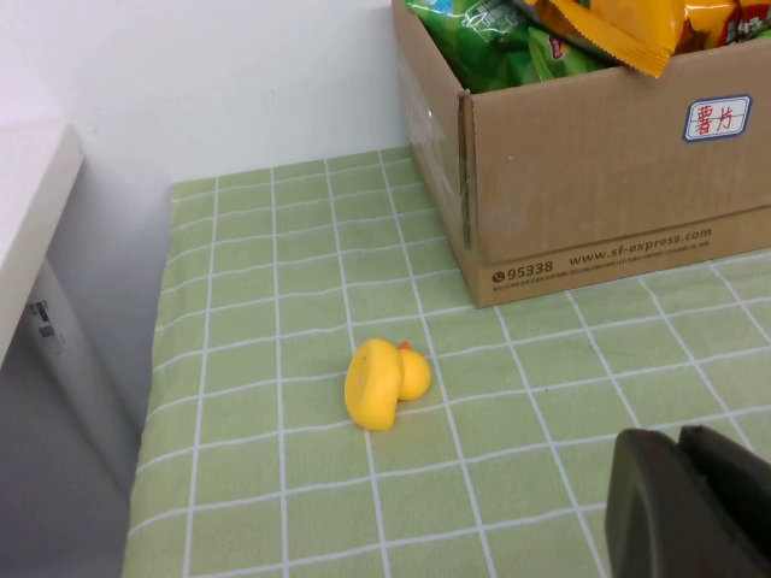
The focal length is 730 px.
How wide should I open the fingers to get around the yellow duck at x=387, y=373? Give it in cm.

Best guess: 5.1cm.

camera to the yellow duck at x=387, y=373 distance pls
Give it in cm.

Approximately 40.0cm.

